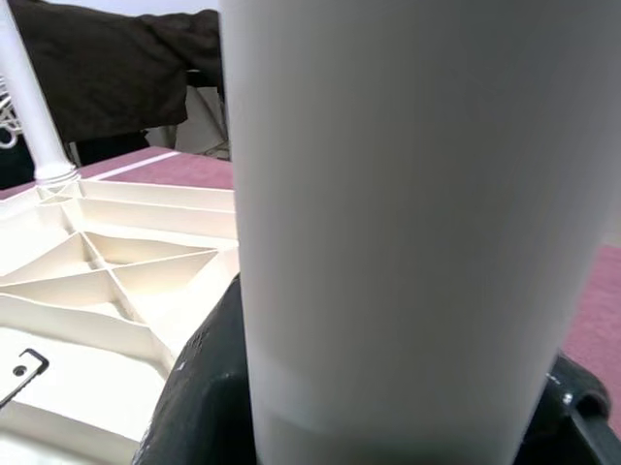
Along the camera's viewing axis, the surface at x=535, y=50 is 5cm out.
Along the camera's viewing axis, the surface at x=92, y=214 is 50cm out.
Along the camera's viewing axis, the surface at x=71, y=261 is 41cm out.
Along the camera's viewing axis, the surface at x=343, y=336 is 6cm out.
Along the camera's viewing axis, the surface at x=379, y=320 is 6cm out.
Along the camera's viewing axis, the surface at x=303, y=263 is 6cm out.
